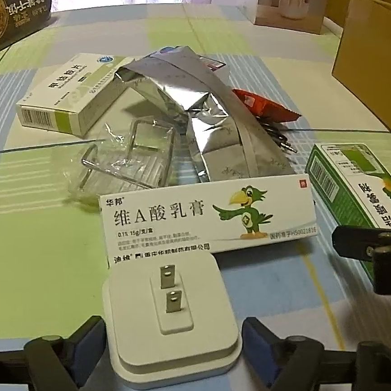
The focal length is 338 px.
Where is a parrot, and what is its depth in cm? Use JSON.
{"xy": [250, 217], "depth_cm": 18.6}
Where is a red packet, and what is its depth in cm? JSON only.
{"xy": [264, 105], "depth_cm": 27.1}
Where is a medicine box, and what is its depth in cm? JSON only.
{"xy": [73, 94], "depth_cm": 27.5}
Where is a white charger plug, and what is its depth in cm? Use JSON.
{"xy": [172, 320], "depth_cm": 14.0}
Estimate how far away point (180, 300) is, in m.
0.14
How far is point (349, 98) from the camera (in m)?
0.35
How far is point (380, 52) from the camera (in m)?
0.29
